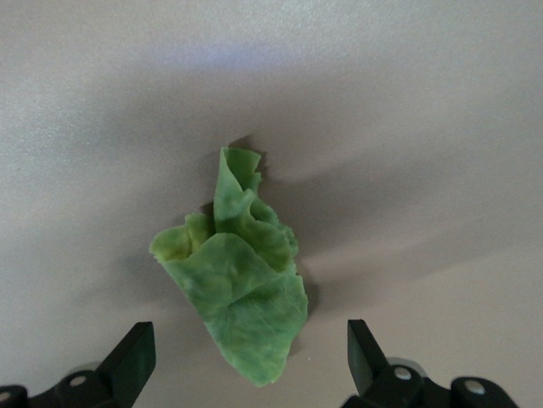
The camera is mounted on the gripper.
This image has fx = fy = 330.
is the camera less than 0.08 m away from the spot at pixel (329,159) nope
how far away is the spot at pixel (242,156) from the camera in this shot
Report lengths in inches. In this image, the depth of the spot at pixel (242,156) is roughly 6.0 in.
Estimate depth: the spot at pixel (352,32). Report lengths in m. Relative to the camera, the spot at pixel (352,32) sits at a depth of 0.133 m.
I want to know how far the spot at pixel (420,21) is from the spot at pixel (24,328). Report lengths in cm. The straight-line distance between the spot at pixel (420,21) and the spot at pixel (24,328) is 27.0 cm.
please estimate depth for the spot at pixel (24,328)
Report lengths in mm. Relative to the camera, the spot at pixel (24,328) sits at a depth of 201 mm.
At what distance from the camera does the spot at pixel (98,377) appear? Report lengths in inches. The spot at pixel (98,377) is at a depth of 4.3 in.
